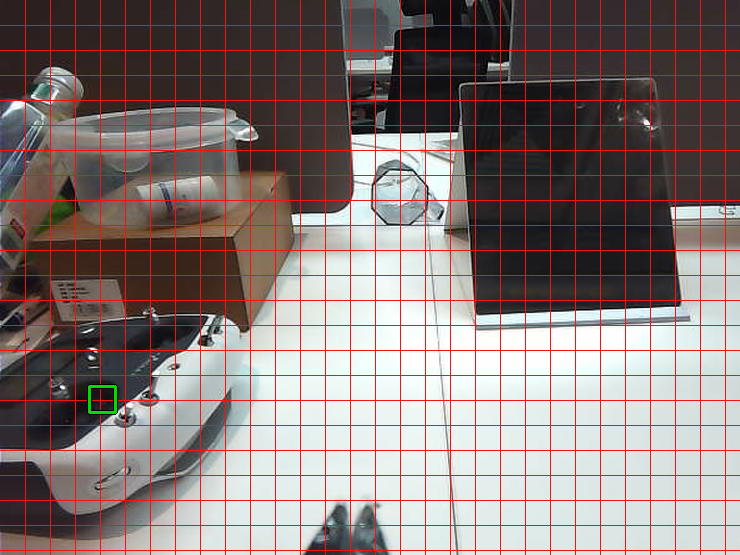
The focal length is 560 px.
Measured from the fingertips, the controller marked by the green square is 284 millimeters away.
